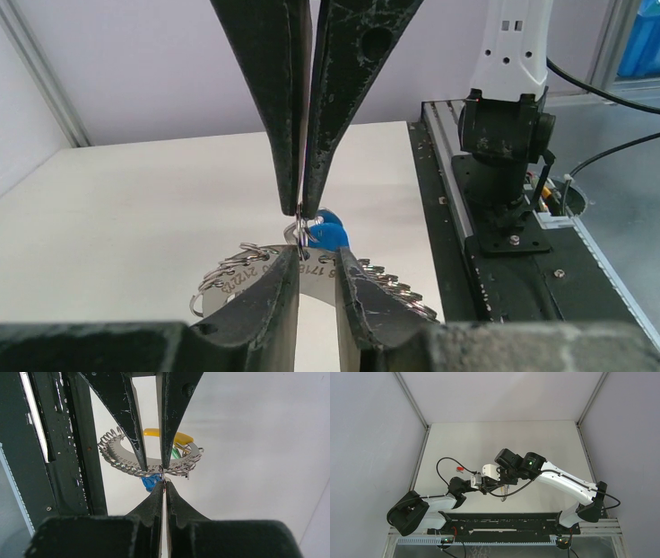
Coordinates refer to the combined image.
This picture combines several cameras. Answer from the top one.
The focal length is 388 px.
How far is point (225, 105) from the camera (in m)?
0.766
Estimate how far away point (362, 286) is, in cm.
10.0
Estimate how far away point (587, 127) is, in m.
0.595
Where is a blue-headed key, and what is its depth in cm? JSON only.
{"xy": [329, 234], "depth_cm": 16.0}
